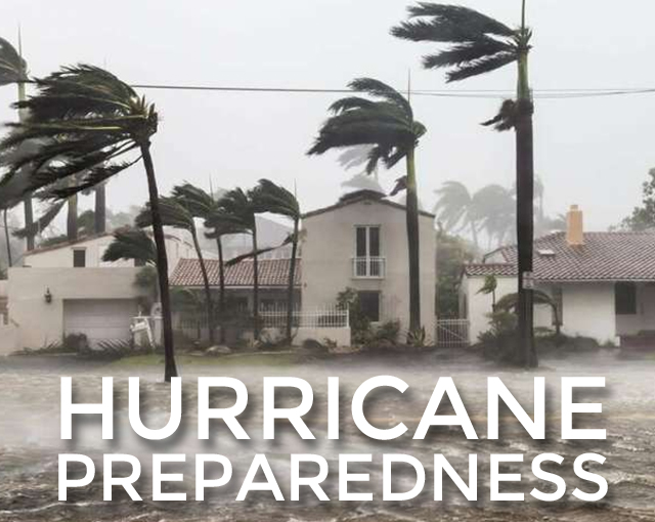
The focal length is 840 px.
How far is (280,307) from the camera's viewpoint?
31844 mm

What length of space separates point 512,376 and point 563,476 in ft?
40.1

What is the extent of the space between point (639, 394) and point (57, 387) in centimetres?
1308

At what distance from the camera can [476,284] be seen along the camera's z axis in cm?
2970

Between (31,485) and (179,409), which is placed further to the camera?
(179,409)

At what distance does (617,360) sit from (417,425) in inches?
528

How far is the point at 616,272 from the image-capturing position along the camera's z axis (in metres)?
29.8

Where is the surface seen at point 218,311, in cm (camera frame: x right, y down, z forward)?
(-398, 185, 3066)

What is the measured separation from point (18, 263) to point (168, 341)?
27816mm

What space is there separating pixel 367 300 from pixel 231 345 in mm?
5617

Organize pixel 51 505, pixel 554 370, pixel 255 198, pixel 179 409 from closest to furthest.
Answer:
pixel 51 505 → pixel 179 409 → pixel 554 370 → pixel 255 198

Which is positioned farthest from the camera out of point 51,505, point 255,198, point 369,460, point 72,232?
point 72,232

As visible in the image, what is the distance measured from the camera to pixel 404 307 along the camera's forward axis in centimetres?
3155

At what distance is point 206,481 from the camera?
9.75 m

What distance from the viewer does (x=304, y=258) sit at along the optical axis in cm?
3159

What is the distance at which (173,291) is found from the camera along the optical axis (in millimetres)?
30844

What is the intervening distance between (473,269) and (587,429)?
1685 centimetres

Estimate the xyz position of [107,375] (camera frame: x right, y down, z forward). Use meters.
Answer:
(-6.07, 3.16, 23.23)

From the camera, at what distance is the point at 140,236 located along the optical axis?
2850 cm

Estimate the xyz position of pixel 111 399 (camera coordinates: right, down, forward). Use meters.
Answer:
(-3.71, 2.37, 14.39)

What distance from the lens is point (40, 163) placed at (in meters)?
19.0

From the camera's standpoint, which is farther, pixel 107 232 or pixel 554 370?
pixel 107 232

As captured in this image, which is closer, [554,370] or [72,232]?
[554,370]
